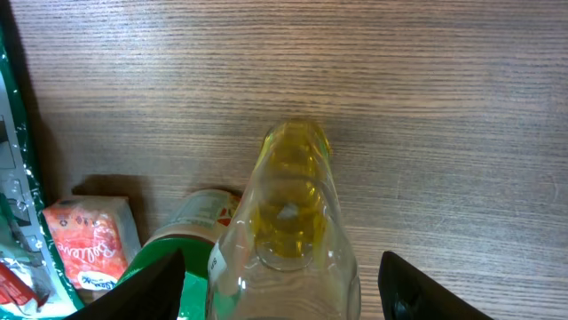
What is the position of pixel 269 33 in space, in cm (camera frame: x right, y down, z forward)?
(-0.7, -7.6, 17.2)

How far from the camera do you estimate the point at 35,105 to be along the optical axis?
0.657 feet

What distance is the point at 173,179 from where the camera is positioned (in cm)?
21.2

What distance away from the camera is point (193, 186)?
8.40 inches

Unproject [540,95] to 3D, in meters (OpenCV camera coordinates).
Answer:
(0.157, -0.038, 0.172)

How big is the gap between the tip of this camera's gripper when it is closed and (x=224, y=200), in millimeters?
108

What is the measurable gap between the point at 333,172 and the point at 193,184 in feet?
0.336

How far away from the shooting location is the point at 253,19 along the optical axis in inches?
6.71

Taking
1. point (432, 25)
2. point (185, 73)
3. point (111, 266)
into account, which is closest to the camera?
point (432, 25)

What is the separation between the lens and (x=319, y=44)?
0.172 metres

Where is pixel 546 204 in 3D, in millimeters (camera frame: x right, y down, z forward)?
(183, 31, 196)

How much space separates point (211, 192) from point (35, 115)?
138 mm

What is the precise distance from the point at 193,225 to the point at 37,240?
157 millimetres

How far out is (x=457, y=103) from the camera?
0.583ft

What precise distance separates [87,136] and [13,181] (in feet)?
0.208

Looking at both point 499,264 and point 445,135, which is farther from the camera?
point 499,264

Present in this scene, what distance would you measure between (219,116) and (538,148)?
0.682 feet

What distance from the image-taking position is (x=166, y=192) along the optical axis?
21.7 centimetres

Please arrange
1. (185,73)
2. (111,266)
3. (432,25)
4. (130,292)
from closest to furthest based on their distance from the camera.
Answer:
(130,292) < (432,25) < (185,73) < (111,266)

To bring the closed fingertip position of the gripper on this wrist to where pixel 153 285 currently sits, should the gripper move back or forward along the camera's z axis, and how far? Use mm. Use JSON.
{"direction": "back", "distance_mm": 22}

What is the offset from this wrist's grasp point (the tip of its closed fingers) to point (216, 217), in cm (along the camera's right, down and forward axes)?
(-3.9, 0.0, 8.0)

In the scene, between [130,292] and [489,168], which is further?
[489,168]

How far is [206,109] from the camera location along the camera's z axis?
0.192 m

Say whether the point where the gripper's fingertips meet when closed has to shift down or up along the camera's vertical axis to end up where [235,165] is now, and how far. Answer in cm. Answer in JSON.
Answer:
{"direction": "up", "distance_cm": 3.0}

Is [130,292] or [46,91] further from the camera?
[46,91]

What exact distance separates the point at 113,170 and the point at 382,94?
0.198m

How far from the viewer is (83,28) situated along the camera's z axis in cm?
18.0
